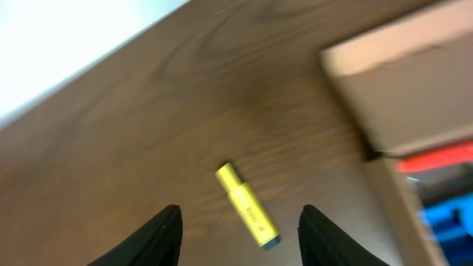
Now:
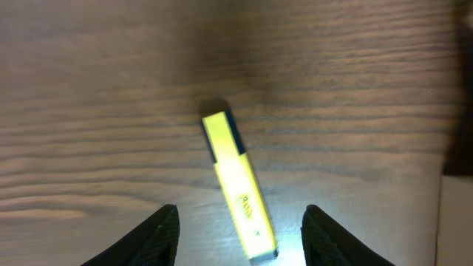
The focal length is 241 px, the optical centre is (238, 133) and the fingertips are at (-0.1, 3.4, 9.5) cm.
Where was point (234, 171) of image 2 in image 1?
[240, 194]
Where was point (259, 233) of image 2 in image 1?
[263, 228]
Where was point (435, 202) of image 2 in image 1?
[367, 181]
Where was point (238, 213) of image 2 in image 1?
[248, 219]
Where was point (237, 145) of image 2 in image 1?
[240, 180]
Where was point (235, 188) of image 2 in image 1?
[243, 204]
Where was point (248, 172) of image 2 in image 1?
[248, 193]
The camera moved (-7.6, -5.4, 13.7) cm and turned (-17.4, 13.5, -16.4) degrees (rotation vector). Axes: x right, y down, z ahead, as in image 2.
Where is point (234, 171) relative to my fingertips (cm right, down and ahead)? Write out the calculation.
Same point in image 1: (240, 194)
Lens distortion: small
Corrected for the turn = (240, 194) rotated by (17.4, -13.5, 16.4) degrees = (176, 111)
Disparity in y = 111 − 171 = -60 px
Pixels from centre = 111 − 133 = -22 px
Depth = (focal length × move down − pixels from centre × move ahead) / disparity = (241 × (-5.4) − (-22) × 13.7) / (-60) = (-1301.4 − (-301.4)) / (-60) = -1000 / (-60) = 16.7 cm
Right of the camera = (x − centre x) × depth / focal length = (234 − 238) × 16.7 / 241 = -0.3 cm
Down from the camera = (y − centre y) × depth / focal length = (171 − 133) × 16.7 / 241 = 2.6 cm
Offset = (right, down, depth) − fingertips = (-0.3, 2.6, 16.7) − (-0.1, 3.4, 9.5) = (-0.2, -0.8, 7.2) cm
Would the fingertips close on that exact spot? no
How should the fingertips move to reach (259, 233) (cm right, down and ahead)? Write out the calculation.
Same point in image 1: (263, 228)
Lens distortion: small
Corrected for the turn = (263, 228) rotated by (17.4, -13.5, 16.4) degrees = (190, 147)
Disparity in y = 147 − 233 = -86 px
Pixels from centre = 147 − 133 = 14 px
Depth = (focal length × move down − pixels from centre × move ahead) / disparity = (241 × (-5.4) − 14 × 13.7) / (-86) = (-1301.4 − 191.8) / (-86) = -1493.2 / (-86) = 17.4 cm
Right of the camera = (x − centre x) × depth / focal length = (259 − 238) × 17.4 / 241 = 1.5 cm
Down from the camera = (y − centre y) × depth / focal length = (233 − 133) × 17.4 / 241 = 7.2 cm
Offset = (right, down, depth) − fingertips = (1.5, 7.2, 17.4) − (-0.1, 3.4, 9.5) = (1.6, 3.8, 7.9) cm
Would the fingertips close on that exact spot? no
